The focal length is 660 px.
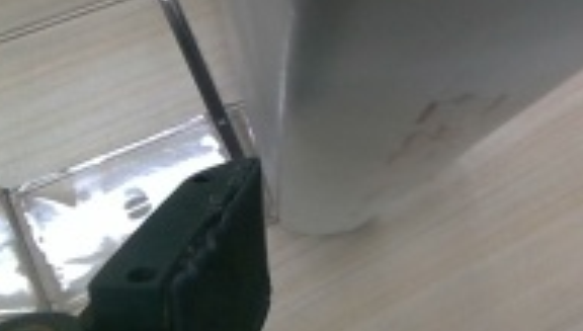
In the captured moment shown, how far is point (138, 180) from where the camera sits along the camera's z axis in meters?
0.247

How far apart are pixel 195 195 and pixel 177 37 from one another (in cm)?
17.5

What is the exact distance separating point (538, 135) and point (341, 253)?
9.2cm

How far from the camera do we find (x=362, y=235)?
0.247 meters

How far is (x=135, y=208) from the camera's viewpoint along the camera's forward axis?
0.807 feet

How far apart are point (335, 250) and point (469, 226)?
5.2 centimetres

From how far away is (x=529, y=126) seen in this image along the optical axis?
0.832ft

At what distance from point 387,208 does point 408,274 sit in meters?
0.026

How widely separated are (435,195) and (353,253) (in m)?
0.038

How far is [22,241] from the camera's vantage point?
24.4 centimetres

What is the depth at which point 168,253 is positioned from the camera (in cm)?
7.7

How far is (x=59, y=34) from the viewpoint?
255 mm

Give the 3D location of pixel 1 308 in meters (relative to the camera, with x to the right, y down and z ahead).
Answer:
(-0.096, 0.048, 0.241)

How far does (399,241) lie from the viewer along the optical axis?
24.7cm

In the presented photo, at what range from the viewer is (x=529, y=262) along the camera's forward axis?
0.245 meters

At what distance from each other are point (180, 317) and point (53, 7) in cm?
21.1

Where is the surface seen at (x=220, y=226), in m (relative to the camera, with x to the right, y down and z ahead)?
(-0.008, 0.008, 0.085)

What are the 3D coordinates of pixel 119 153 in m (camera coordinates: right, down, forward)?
(-0.059, -0.004, 0.249)
